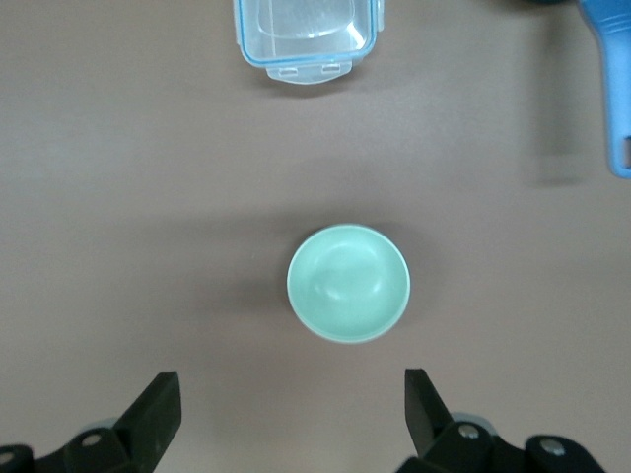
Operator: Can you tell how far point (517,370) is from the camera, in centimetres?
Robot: ~46.9 cm
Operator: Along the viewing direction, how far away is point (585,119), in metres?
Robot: ~0.406 m
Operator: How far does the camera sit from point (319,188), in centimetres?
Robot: ~45.0 cm
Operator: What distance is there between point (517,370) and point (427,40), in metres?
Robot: ~0.402 m
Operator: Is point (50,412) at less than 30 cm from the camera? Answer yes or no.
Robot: no
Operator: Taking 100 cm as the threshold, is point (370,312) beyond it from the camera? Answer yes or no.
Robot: no
